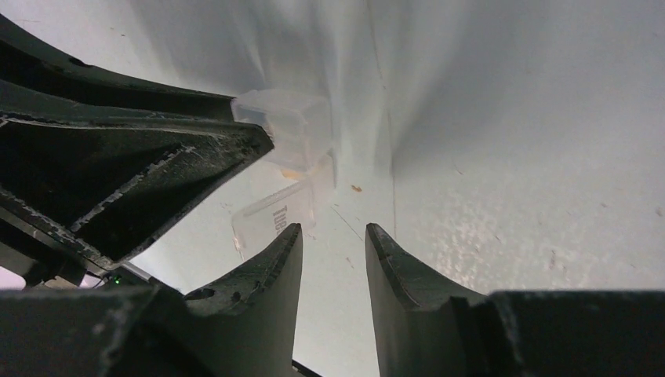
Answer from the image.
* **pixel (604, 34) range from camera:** 9cm.
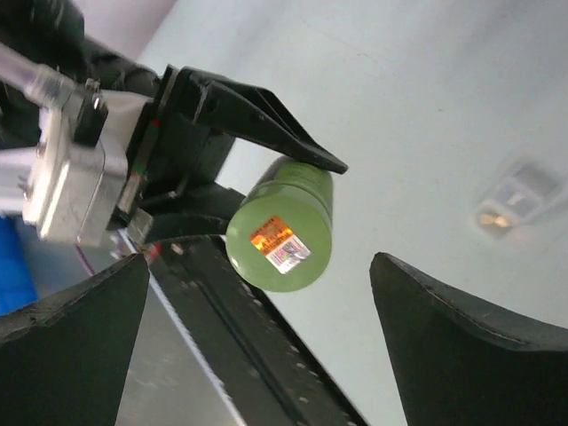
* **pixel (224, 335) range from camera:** 51cm.
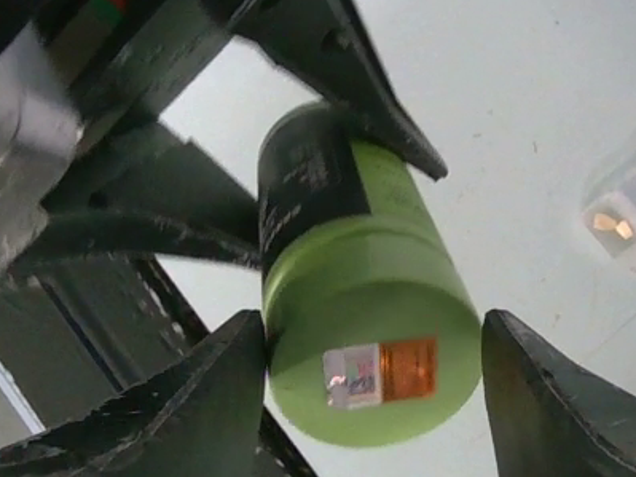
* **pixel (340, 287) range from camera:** 14cm.
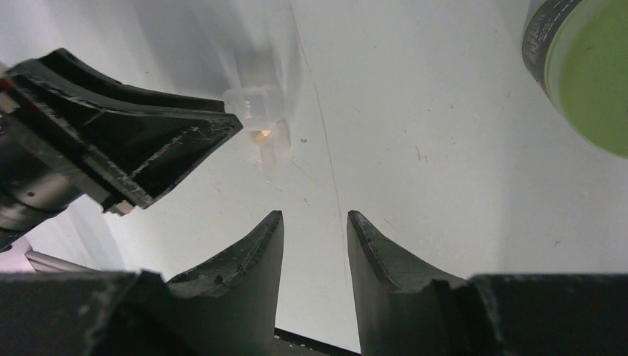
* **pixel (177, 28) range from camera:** 26cm.
